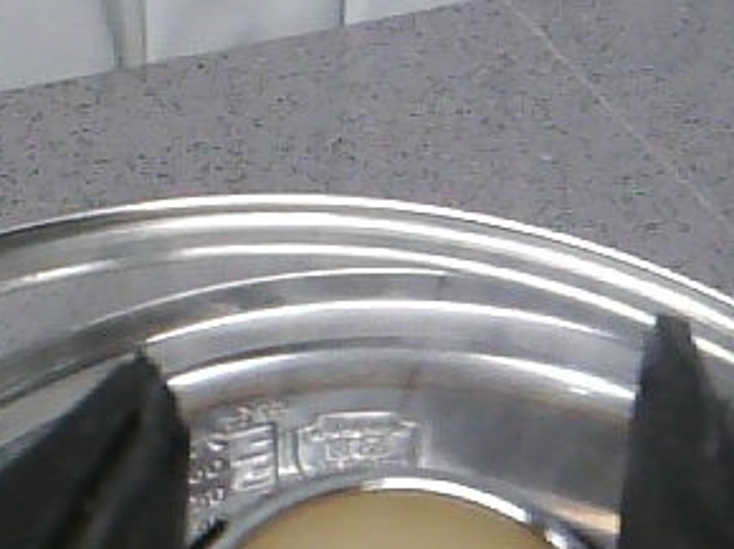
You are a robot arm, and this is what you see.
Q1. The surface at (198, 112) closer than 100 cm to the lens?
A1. Yes.

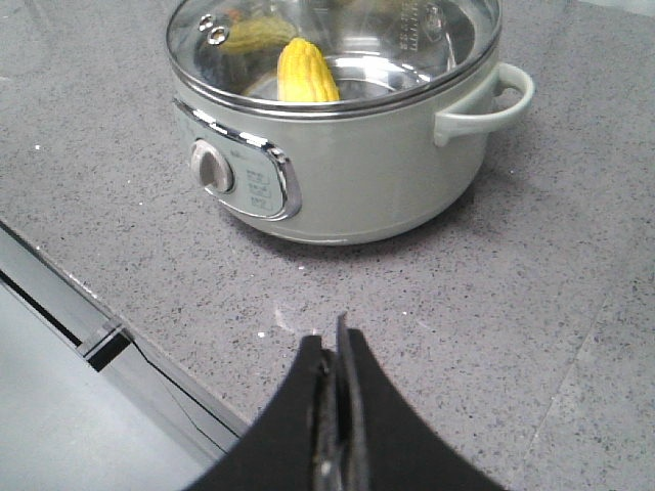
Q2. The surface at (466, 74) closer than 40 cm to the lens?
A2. Yes.

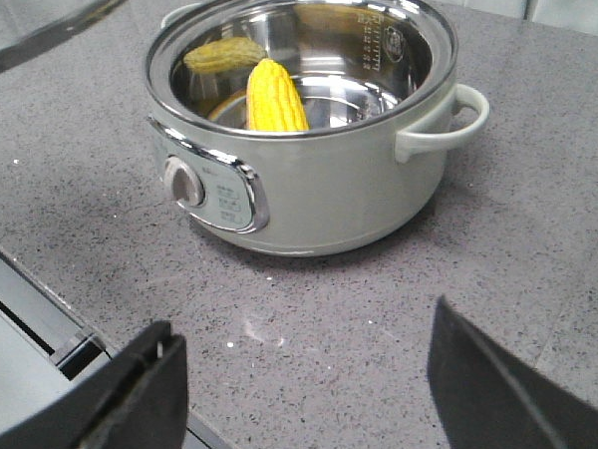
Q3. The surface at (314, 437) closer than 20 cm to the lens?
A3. No.

